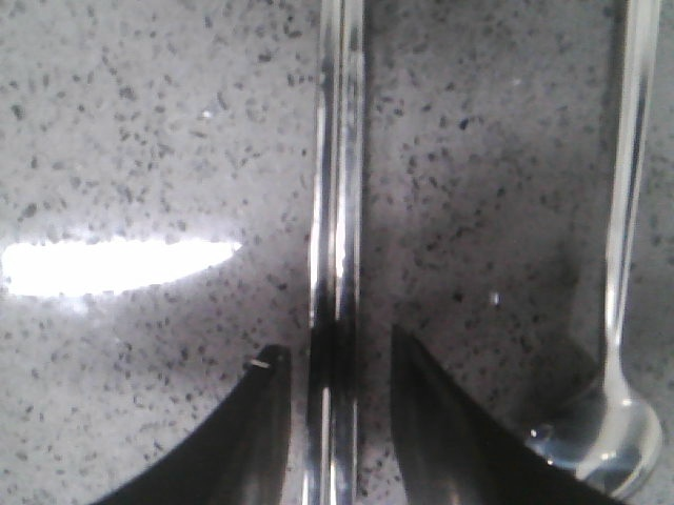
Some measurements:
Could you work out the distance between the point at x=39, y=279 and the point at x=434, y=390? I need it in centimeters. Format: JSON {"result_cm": 9}
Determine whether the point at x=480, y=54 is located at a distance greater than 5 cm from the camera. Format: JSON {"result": true}
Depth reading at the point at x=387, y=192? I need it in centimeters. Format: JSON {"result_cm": 12}
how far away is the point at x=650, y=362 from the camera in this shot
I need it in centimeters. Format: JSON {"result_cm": 13}
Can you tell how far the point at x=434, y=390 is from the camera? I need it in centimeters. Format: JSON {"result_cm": 9}
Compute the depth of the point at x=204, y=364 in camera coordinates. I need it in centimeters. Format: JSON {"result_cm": 13}
